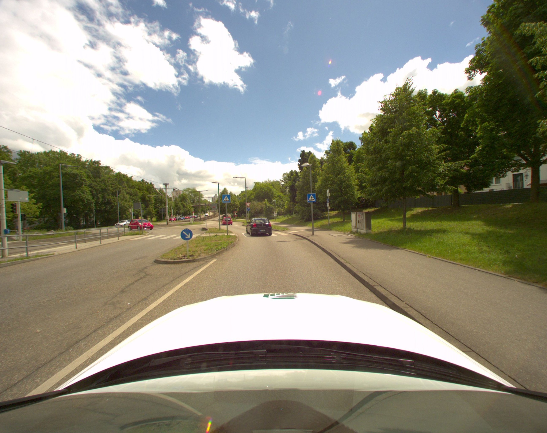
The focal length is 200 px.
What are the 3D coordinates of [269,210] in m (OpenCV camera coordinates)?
(-1.72, -1.02, 43.68)

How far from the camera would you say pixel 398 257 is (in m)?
6.27

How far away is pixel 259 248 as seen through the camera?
385 inches

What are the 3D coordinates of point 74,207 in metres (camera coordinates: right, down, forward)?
(-42.48, -1.51, 42.94)

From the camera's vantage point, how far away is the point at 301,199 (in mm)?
27356

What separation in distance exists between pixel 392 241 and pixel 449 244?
2080 millimetres

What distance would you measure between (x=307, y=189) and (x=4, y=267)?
2433 centimetres

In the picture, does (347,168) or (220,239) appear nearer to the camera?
(220,239)

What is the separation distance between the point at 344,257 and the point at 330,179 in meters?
13.8

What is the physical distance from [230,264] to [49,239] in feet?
72.6

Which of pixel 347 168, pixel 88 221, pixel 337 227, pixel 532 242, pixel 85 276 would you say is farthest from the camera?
pixel 88 221

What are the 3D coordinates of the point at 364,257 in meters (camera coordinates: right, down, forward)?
(2.77, 1.33, 6.52)

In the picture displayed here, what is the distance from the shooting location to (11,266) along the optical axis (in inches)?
270

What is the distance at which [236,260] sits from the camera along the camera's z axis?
7135 millimetres

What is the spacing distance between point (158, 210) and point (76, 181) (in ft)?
94.2

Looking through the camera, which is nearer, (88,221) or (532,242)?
(532,242)

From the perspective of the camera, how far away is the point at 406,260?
586 cm

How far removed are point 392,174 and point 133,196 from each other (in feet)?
257

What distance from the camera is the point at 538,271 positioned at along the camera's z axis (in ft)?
12.9

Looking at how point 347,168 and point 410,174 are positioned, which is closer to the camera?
point 410,174

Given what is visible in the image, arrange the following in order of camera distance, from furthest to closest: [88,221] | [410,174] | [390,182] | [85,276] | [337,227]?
[88,221] → [337,227] → [410,174] → [390,182] → [85,276]

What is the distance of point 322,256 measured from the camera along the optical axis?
756cm

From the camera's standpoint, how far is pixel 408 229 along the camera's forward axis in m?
11.2
